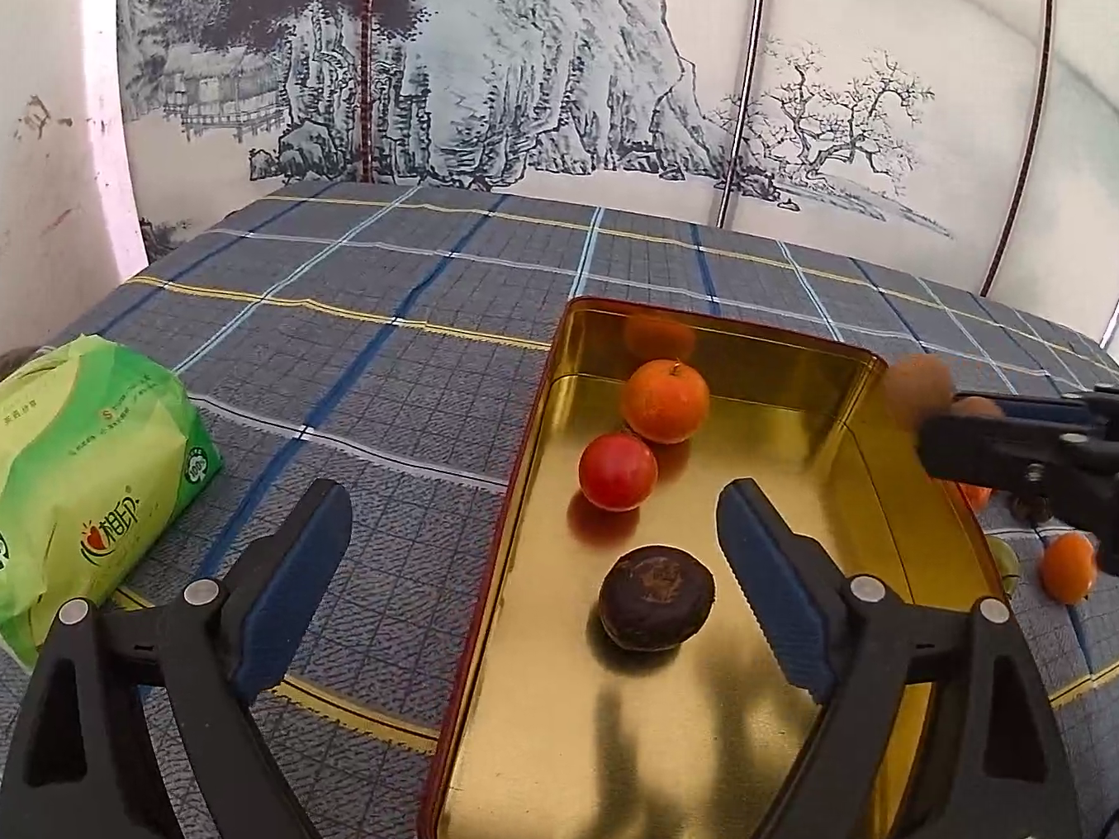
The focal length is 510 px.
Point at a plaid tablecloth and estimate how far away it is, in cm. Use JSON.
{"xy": [391, 380], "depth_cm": 25.8}
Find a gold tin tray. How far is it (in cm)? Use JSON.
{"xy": [903, 495], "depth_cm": 18.3}
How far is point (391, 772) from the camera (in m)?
0.102
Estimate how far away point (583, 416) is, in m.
0.246
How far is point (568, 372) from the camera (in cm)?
26.4
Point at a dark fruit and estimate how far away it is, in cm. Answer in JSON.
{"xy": [656, 599], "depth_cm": 14.0}
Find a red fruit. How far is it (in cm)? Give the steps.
Pixel: (618, 472)
Edge pixels: (582, 453), (652, 492)
Size in the image = √((652 - 582)² + (492 - 453)²) = 80 px
True size ≈ 3.1 cm
Distance from the camera = focal length · true size / size in the image = 510 · 3.1 / 80 = 19.8 cm
